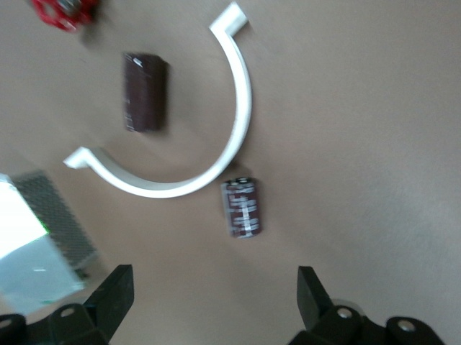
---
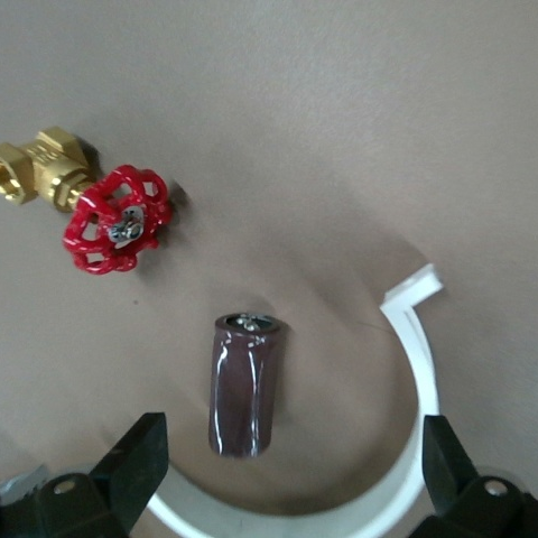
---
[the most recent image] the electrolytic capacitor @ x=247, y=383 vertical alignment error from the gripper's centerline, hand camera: 1 cm up
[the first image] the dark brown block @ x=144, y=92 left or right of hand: left
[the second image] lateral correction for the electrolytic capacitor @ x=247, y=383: 2 cm to the left
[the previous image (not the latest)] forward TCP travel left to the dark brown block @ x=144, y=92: 7 cm
